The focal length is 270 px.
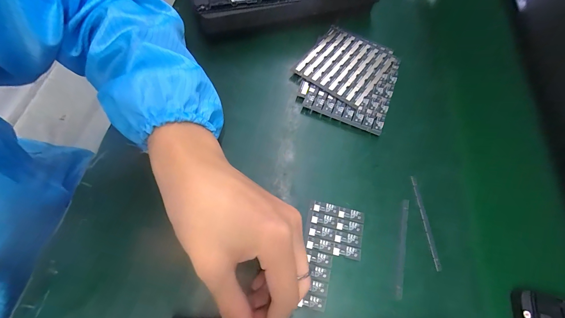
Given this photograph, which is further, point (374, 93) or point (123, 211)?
point (374, 93)

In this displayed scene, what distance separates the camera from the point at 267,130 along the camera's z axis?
1.007 ft

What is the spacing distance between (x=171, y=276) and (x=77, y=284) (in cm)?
7.6

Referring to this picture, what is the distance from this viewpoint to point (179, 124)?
21.2 centimetres

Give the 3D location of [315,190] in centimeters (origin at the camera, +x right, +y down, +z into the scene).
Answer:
(3.3, 3.2, 27.6)

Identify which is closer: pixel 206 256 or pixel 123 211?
pixel 206 256

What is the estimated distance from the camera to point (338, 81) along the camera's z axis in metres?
0.331

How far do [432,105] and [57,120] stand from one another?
1.286 meters

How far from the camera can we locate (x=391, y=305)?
23.5cm

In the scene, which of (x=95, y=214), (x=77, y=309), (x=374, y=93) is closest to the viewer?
(x=77, y=309)

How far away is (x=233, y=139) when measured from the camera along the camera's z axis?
29.9 cm

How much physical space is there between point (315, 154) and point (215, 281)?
16.6 cm

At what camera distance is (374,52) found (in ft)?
1.159

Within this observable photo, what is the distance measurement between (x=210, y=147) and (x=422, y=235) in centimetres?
22.0

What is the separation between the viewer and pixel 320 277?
241 millimetres

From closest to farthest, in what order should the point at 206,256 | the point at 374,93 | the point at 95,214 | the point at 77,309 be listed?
the point at 206,256 < the point at 77,309 < the point at 95,214 < the point at 374,93

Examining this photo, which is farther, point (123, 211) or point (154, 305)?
point (123, 211)

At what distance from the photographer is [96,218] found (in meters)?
0.250

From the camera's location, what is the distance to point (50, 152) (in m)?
0.391

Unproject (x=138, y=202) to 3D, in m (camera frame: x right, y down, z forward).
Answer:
(-0.139, 0.042, 0.258)

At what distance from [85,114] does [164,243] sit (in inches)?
43.47

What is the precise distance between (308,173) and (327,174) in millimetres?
20

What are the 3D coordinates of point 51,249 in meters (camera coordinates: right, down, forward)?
(-0.203, 0.080, 0.236)
